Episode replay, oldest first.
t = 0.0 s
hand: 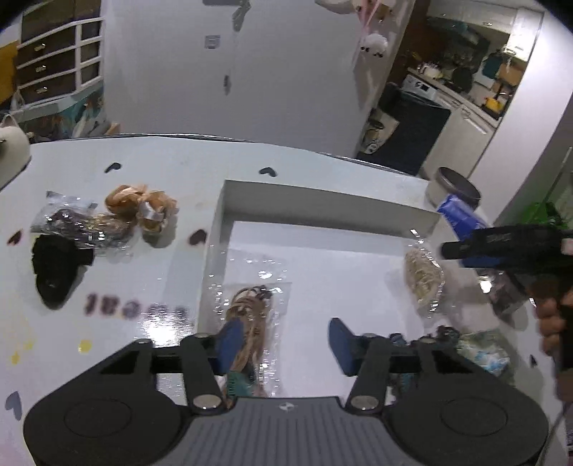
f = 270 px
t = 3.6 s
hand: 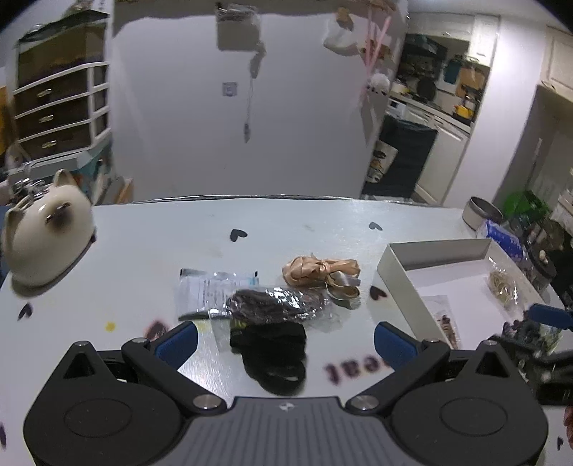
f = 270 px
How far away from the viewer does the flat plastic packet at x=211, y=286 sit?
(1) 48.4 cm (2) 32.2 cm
(2)
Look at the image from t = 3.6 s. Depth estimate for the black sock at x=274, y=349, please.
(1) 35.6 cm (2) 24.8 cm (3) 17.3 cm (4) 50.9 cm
(2)
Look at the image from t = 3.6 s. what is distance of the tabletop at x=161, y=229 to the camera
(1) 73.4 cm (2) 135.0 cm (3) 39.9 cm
(3)
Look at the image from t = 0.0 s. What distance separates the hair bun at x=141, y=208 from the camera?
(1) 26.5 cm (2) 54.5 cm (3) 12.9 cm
(1)
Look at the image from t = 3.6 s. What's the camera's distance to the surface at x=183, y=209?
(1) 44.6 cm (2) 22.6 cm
(1)
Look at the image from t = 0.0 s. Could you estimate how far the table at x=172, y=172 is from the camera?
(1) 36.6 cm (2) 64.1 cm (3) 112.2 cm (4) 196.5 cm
(1)
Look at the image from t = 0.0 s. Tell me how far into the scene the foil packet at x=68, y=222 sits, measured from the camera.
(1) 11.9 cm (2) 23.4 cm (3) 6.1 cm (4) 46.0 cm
(2)
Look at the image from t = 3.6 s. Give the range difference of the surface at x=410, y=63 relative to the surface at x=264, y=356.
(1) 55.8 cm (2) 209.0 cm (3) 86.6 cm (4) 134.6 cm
(2)
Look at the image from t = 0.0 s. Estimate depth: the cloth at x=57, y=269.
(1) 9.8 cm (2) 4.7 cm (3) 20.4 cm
(3)
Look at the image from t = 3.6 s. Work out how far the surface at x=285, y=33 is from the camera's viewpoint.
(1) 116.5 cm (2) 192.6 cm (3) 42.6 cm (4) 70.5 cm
(4)
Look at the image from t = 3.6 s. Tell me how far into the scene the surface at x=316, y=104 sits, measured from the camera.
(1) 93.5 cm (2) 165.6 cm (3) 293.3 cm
(1)
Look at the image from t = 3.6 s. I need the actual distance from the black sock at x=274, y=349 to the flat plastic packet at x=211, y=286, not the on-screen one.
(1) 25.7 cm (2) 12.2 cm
(2)
